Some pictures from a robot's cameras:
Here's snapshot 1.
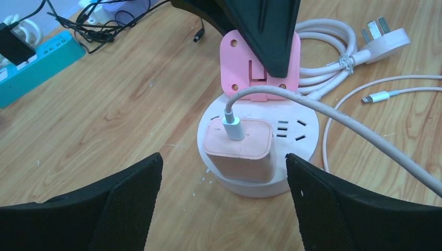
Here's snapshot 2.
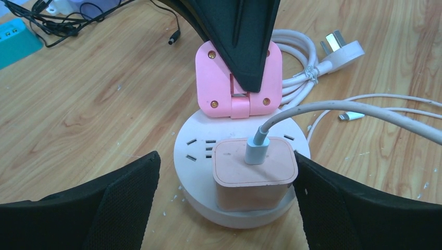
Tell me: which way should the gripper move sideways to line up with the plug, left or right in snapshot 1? right
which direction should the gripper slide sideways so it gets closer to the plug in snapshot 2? right
